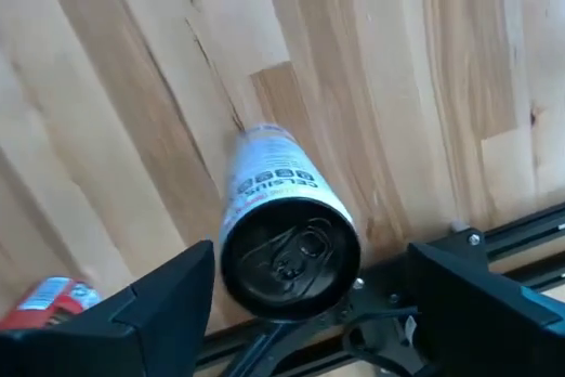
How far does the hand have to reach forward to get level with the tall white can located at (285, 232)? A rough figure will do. Roughly 24 mm.
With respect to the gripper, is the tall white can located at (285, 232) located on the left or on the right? That's left.
